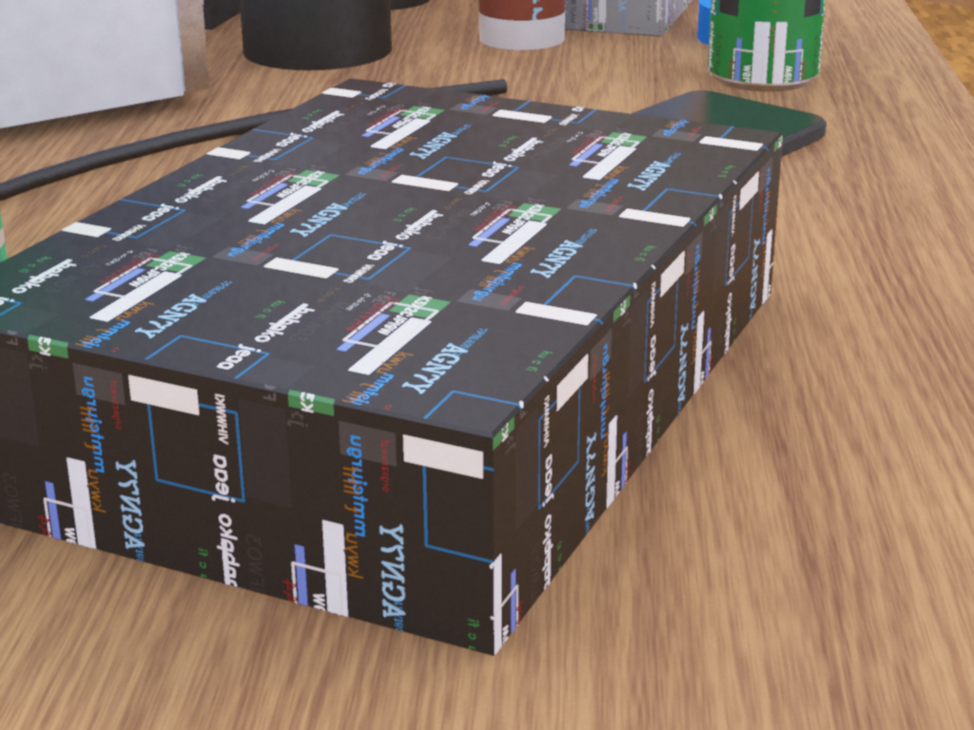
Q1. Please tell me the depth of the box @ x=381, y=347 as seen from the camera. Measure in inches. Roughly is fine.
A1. approximately 15 in

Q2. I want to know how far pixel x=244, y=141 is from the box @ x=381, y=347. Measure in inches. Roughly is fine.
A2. approximately 6 in

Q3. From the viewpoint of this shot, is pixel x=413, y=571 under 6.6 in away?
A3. nope

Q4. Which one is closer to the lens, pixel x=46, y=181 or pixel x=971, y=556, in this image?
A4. pixel x=971, y=556

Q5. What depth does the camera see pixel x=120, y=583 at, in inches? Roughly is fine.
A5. approximately 16 in

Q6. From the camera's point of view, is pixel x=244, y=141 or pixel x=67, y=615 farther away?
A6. pixel x=244, y=141

